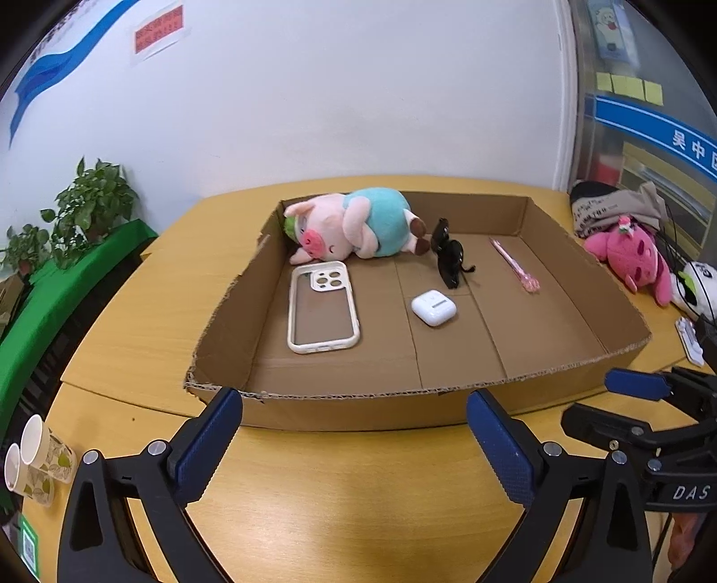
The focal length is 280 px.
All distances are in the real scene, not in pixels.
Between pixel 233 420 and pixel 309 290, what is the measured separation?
27.4cm

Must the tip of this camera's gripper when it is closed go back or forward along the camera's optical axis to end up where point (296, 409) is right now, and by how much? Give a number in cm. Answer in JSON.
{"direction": "forward", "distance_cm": 4.1}

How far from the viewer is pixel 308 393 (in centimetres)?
24.7

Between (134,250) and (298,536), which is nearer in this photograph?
(298,536)

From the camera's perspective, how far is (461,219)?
44.5 cm

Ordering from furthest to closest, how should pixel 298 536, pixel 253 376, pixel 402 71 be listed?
pixel 402 71
pixel 253 376
pixel 298 536

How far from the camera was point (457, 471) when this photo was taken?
18.3 centimetres

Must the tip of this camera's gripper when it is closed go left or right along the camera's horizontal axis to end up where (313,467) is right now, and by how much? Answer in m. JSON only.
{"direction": "left", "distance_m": 0.033}

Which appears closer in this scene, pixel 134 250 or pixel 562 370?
pixel 562 370

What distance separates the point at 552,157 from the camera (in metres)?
0.704

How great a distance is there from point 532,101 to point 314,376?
1038mm

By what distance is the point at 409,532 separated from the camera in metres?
0.150

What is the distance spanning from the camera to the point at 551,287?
0.347 metres

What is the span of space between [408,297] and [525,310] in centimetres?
16.0

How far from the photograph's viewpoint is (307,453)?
0.666ft

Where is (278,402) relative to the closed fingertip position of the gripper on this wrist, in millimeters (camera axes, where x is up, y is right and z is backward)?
(-26, -48, -32)

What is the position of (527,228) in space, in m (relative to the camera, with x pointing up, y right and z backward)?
(0.149, 0.324, -0.433)

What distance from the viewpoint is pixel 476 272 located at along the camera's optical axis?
37.7cm

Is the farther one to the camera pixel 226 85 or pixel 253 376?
pixel 226 85

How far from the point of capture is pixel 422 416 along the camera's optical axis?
18.8 centimetres

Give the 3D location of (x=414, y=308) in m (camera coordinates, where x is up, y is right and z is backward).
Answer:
(-0.002, 0.067, -0.309)

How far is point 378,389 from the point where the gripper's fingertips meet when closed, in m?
0.124

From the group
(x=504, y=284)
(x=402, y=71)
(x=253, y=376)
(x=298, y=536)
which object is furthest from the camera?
(x=402, y=71)

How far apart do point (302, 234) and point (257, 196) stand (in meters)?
0.453

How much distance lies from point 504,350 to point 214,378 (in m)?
0.289

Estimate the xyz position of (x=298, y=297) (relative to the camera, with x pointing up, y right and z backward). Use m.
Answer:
(0.013, -0.074, -0.352)

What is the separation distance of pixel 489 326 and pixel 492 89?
806 millimetres
